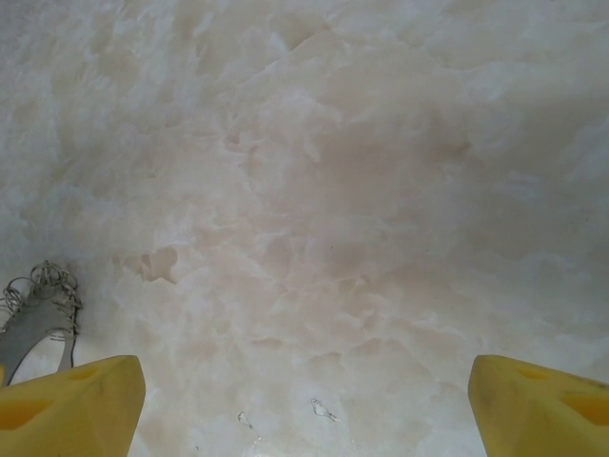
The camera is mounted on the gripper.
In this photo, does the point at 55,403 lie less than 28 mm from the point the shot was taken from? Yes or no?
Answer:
no
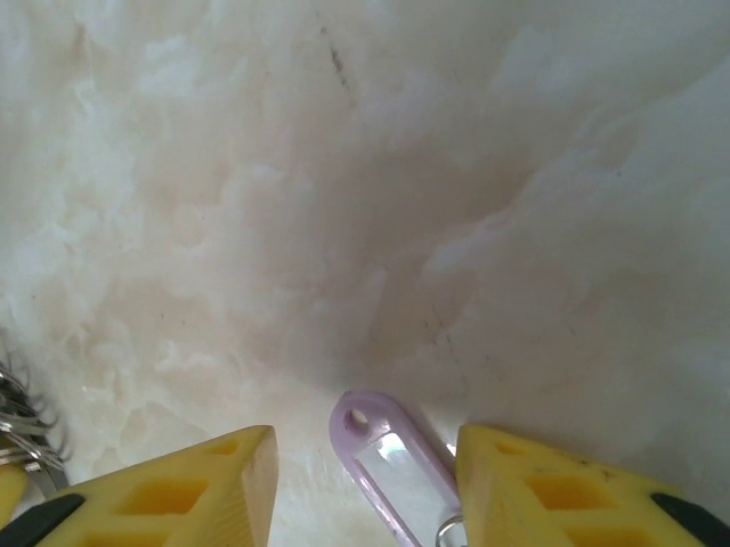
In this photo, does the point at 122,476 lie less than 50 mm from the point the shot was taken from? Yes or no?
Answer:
no
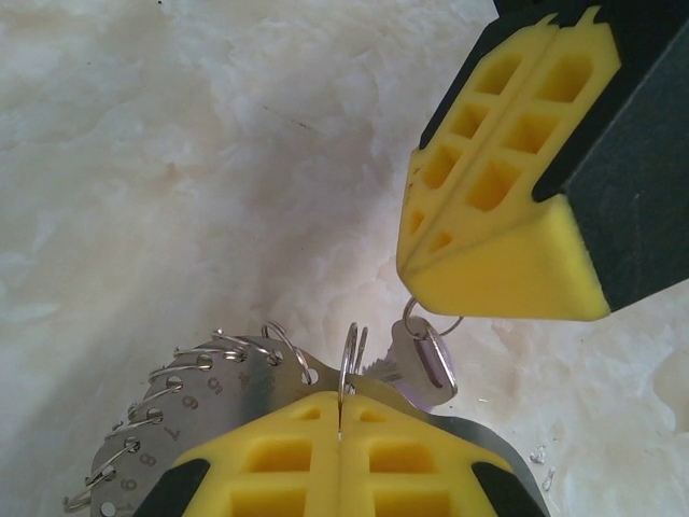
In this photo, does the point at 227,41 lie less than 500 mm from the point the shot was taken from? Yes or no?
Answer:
yes
